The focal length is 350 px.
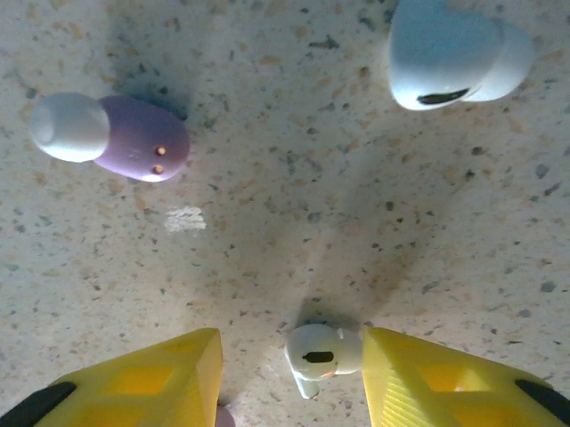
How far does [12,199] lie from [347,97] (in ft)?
0.302

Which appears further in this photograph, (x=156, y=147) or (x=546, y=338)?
(x=546, y=338)

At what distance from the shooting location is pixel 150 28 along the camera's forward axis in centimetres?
6.7

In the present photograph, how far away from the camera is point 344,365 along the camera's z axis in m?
0.095

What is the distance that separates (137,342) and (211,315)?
34mm

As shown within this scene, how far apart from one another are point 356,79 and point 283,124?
17 millimetres

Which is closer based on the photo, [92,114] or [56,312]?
[92,114]

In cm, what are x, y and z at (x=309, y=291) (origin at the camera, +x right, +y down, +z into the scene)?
(0.6, 2.1, 9.8)

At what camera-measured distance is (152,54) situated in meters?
0.069

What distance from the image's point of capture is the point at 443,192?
0.077m

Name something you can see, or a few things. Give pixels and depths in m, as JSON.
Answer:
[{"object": "light-blue earbud", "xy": [450, 53], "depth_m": 0.053}, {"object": "white earbud", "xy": [318, 357], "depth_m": 0.092}, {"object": "purple earbud", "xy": [117, 135], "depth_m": 0.064}]

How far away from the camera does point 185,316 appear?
110 millimetres

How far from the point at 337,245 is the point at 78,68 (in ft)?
0.230

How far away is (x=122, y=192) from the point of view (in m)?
0.088

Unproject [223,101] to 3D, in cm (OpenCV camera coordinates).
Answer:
(-1.3, -2.4, 7.3)

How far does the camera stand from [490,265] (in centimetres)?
8.6

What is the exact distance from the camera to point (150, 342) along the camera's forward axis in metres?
0.120

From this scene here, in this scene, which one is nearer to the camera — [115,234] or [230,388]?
[115,234]
